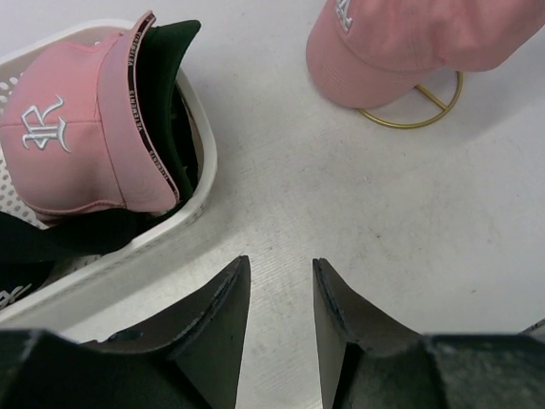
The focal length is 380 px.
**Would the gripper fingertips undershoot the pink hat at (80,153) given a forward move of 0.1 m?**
yes

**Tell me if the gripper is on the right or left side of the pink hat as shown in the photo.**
right

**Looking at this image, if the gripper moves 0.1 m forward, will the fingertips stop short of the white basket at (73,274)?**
no

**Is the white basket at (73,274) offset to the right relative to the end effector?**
no

